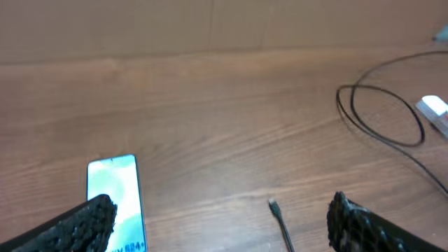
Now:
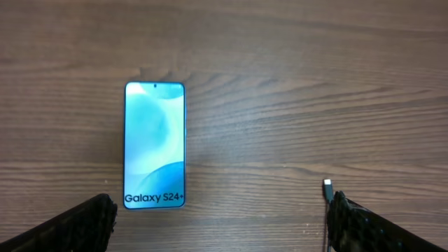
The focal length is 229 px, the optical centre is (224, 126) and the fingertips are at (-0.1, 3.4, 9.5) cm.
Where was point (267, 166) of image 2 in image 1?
[216, 202]
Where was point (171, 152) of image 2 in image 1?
[129, 208]
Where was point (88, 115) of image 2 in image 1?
[56, 195]
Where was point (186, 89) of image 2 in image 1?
[137, 158]
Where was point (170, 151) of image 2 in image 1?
[128, 207]
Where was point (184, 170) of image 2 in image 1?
[142, 221]
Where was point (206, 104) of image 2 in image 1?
[155, 166]
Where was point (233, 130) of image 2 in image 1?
[180, 180]
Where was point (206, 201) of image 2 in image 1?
[168, 246]
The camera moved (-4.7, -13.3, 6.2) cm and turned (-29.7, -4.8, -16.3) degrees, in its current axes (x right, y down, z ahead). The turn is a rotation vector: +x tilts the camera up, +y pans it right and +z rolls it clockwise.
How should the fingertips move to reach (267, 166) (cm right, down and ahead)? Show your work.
Match in image 1: (216, 202)
Lens distortion: small
Corrected for the turn = (216, 202) rotated by (29.7, 4.8, 16.3) degrees = (232, 79)
Shift in y = 79 - 166 = -87 px
Pixels from centre = 79 - 126 = -47 px
Depth = (focal length * move down - pixels from centre * move ahead) / shift = (229 * (-13.3) - (-47) * 6.2) / (-87) = (-3045.7 - (-291.4)) / (-87) = -2754.3 / (-87) = 31.7 cm
Right of the camera = (x - centre x) * depth / focal length = (267 - 224) * 31.7 / 229 = 6.0 cm
Down from the camera = (y - centre y) * depth / focal length = (166 - 126) * 31.7 / 229 = 5.5 cm
Offset = (right, down, depth) - fingertips = (6.0, 5.5, 31.7) - (-0.1, 3.4, 9.5) = (6.1, 2.1, 22.2) cm
Between the fingers? no
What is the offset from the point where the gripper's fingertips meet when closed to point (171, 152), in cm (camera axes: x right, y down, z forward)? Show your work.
Match in image 1: (129, 208)
Lens distortion: small
Corrected for the turn = (129, 208) rotated by (29.7, 4.8, 16.3) degrees = (151, 61)
Shift in y = 61 - 152 = -91 px
Pixels from centre = 61 - 126 = -65 px
Depth = (focal length * move down - pixels from centre * move ahead) / shift = (229 * (-13.3) - (-65) * 6.2) / (-91) = (-3045.7 - (-403)) / (-91) = -2642.7 / (-91) = 29.0 cm
Right of the camera = (x - centre x) * depth / focal length = (171 - 224) * 29.0 / 229 = -6.7 cm
Down from the camera = (y - centre y) * depth / focal length = (152 - 126) * 29.0 / 229 = 3.3 cm
Offset = (right, down, depth) - fingertips = (-6.7, 3.3, 29.0) - (-0.1, 3.4, 9.5) = (-6.6, -0.1, 19.5) cm
Between the fingers? no
